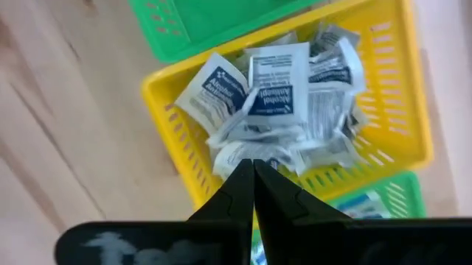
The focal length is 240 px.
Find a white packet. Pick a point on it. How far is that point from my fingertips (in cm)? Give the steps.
Where the fingertips would meet: pixel (258, 173), depth: about 10.9 cm
White packet: pixel (212, 99), depth: about 14.7 cm
Ahead = object depth - fingertip depth = 14.7 - 10.9 = 3.8 cm
Right of the fingertips: about -2.5 cm
Down from the fingertips: about -3.9 cm
Distance = sqrt(ahead^2 + right^2 + down^2) = sqrt(3.8^2 + (-2.5)^2 + (-3.9)^2) = 6.0 cm
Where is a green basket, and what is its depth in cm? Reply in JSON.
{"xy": [187, 26], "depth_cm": 17.8}
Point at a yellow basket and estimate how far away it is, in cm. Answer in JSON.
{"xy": [392, 143], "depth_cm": 17.4}
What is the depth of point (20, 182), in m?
0.206
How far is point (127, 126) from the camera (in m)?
0.198
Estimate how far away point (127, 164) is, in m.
0.207
